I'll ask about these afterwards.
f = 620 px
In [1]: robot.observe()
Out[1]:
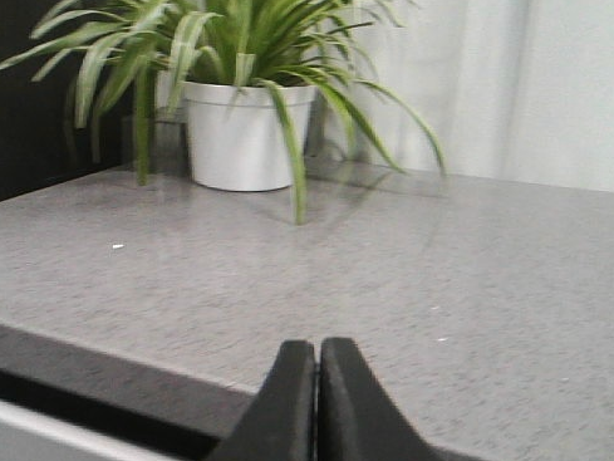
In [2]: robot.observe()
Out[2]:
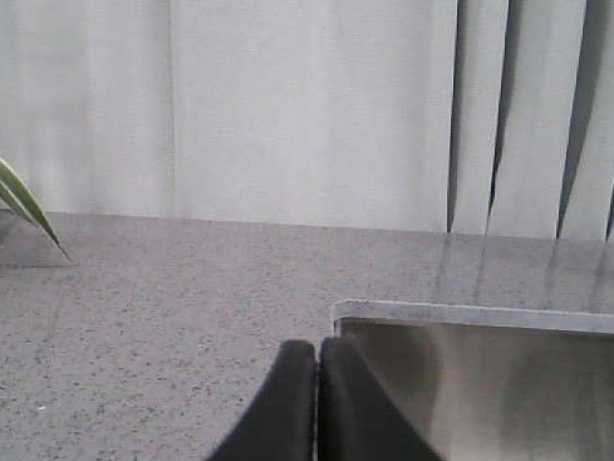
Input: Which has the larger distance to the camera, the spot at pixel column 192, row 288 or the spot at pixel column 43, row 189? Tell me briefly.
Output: It would be the spot at pixel column 43, row 189.
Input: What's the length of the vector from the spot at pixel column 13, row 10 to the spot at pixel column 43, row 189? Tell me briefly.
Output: ~6.9 in
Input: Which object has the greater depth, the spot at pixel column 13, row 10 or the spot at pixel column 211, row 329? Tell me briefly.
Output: I think the spot at pixel column 13, row 10.
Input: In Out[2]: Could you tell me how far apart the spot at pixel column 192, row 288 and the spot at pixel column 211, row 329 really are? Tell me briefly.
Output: I get 2.7 in.
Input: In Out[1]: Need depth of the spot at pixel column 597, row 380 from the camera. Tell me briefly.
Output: Its depth is about 15.4 in.
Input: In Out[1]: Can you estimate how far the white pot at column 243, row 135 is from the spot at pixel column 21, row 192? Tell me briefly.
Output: About 11.4 in apart.
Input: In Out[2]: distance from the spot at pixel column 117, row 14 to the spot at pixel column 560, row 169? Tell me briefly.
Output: Roughly 17.5 in.
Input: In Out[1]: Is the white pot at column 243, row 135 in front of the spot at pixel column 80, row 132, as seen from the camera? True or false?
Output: true
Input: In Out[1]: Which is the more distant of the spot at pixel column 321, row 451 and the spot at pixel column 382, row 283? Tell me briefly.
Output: The spot at pixel column 382, row 283 is farther.
